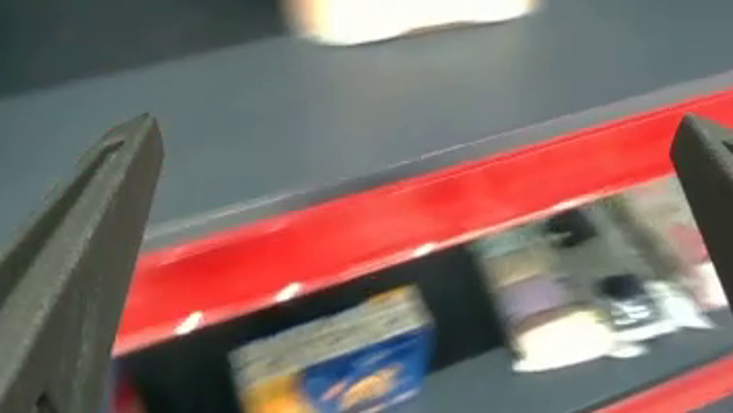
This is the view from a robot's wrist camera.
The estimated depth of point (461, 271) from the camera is 81.7 centimetres.
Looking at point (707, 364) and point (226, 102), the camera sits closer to point (226, 102).
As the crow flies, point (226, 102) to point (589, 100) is 20.0 centimetres.
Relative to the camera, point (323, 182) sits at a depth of 32.8 centimetres.
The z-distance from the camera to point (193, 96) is 38.2 centimetres.
